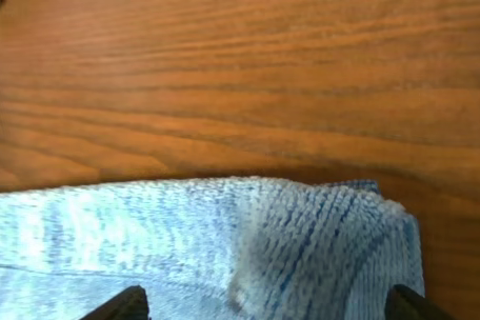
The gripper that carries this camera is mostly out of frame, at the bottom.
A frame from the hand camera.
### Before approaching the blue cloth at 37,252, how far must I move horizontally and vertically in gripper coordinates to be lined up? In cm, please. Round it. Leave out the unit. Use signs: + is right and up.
-13, -4

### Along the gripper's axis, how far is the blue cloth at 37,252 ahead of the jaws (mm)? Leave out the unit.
85

